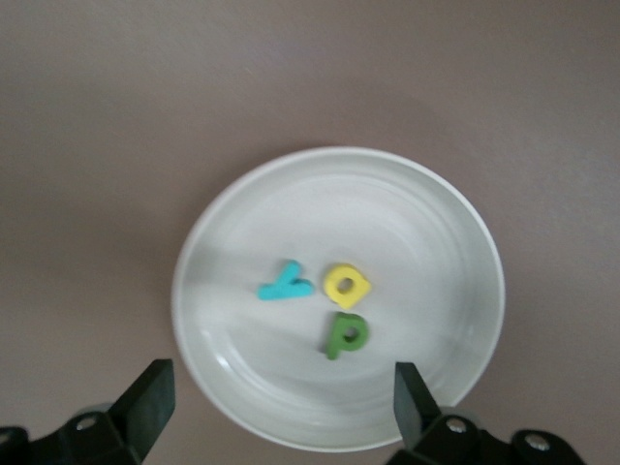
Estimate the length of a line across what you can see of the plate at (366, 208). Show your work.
True size ≈ 19.6 cm
Opposite edges: (197, 385), (475, 211)
Size in pixels = √((475 - 197)² + (385 - 211)²) = 328 px
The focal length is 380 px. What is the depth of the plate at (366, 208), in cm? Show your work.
Depth = focal length · true size / size in pixels = 380 · 19.6 / 328 = 22.7 cm
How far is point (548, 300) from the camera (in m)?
0.25
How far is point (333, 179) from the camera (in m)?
0.22
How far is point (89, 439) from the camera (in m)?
0.10
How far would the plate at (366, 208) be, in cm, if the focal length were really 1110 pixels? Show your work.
Depth = focal length · true size / size in pixels = 1110 · 19.6 / 328 = 66.3 cm
